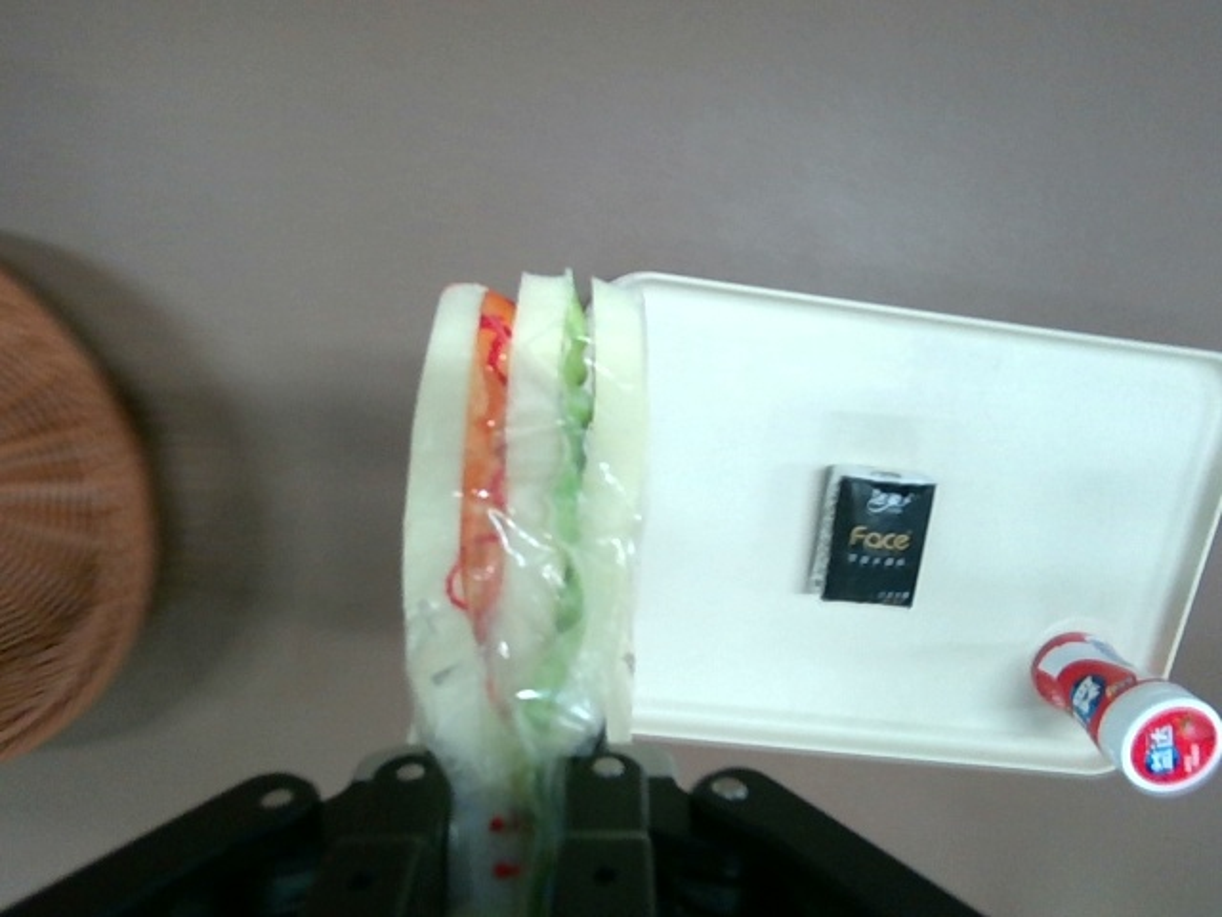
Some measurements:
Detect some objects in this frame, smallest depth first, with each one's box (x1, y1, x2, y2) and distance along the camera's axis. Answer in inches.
1. red and white bottle: [1031, 632, 1222, 795], 14.5 in
2. small black box: [810, 466, 936, 608], 15.4 in
3. brown wicker basket: [0, 269, 155, 760], 15.8 in
4. white tray: [617, 273, 1222, 774], 16.6 in

